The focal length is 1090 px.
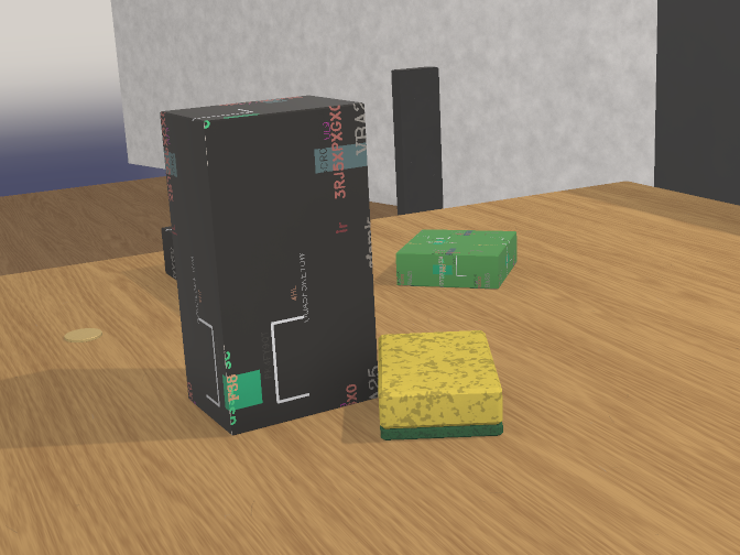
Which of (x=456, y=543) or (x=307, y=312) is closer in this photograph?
(x=456, y=543)

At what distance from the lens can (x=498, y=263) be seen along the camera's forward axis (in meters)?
0.809

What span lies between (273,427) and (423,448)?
0.086 metres

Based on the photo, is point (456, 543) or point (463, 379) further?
point (463, 379)

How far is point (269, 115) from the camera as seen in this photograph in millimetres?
546

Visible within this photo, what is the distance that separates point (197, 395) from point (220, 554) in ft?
0.550

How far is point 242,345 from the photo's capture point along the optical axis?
565 mm

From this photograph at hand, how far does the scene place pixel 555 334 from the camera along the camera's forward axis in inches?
27.91

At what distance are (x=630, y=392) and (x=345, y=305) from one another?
0.166 meters

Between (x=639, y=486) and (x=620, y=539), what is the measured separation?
1.99 inches

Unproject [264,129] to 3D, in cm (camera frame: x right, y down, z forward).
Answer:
(-5.3, -7.5, 54.7)

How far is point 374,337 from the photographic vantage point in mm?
606

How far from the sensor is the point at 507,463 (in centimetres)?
52.7

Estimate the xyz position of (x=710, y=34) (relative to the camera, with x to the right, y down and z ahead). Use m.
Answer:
(0.348, -0.248, 1.115)

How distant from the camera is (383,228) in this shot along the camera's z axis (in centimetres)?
103.2

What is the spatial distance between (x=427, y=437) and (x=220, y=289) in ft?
0.428

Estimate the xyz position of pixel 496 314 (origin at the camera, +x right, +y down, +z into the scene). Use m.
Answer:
(0.088, 0.026, 0.756)

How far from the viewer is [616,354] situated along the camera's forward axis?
0.667 metres

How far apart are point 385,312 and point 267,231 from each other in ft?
0.753

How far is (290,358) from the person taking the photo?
0.581 meters
